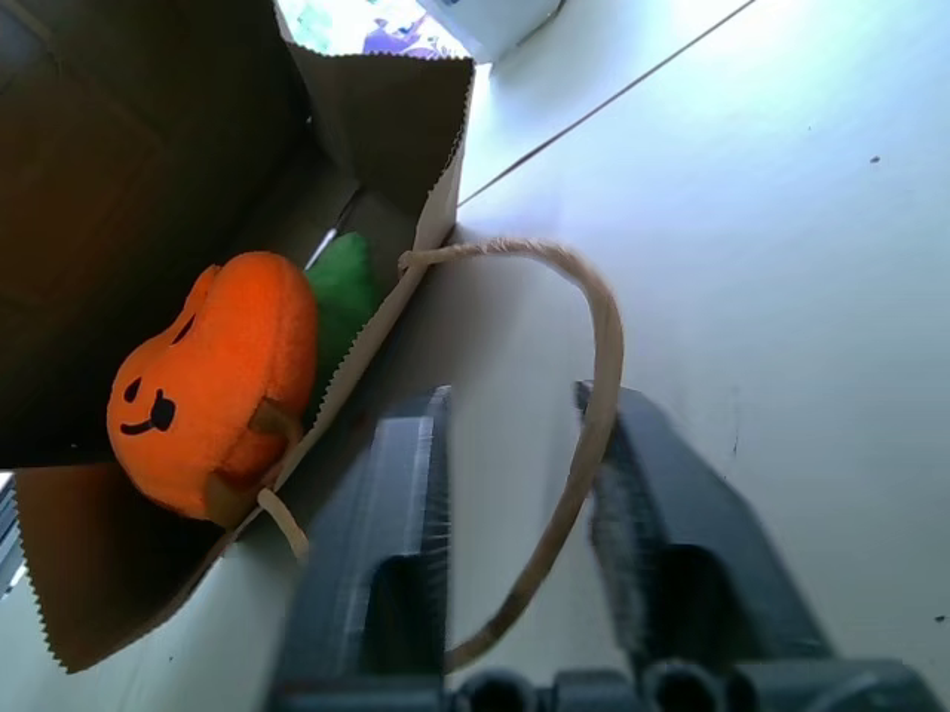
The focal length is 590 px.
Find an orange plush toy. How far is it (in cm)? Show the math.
Position in the image: (210, 396)
Opposite edges: (142, 492), (307, 285)
Size in pixels = sqrt((307 - 142)^2 + (492 - 285)^2) = 265 px
Actual size: about 9.3 cm
Depth = focal length * actual size / size in pixels = 590 * 9.3 / 265 = 20.7 cm
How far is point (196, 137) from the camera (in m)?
0.267
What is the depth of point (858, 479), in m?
0.103
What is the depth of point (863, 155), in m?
0.139
